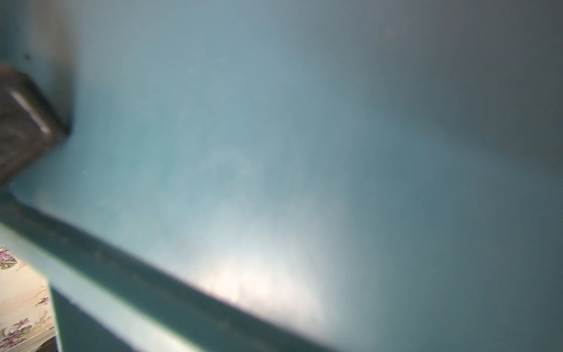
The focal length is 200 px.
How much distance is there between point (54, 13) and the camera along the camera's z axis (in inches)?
1.72

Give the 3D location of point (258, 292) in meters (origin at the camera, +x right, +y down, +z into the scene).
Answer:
(-0.003, 0.016, 0.029)

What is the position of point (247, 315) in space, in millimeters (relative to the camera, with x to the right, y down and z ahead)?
(-5, 20, 29)

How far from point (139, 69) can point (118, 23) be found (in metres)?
0.011

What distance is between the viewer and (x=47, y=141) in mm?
45

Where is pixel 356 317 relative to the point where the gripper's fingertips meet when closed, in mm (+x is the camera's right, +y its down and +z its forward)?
(9, -34, -71)

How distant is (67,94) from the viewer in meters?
0.043

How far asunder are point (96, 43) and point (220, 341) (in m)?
0.056

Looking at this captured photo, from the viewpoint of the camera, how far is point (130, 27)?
0.036 meters

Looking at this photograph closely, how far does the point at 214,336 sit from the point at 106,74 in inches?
1.90

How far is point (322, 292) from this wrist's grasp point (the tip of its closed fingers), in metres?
0.079

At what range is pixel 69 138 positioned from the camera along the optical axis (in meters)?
0.044

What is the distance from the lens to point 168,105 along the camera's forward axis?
3.4 cm

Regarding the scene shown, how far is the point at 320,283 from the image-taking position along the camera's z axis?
0.026m

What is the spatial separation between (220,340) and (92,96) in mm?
49

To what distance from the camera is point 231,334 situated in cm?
3.0

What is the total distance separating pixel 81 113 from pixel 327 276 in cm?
5.7

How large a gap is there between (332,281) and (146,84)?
0.043 meters

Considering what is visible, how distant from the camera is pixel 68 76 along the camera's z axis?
0.043 meters

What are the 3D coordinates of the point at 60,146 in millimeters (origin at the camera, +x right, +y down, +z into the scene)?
(-51, -6, 45)
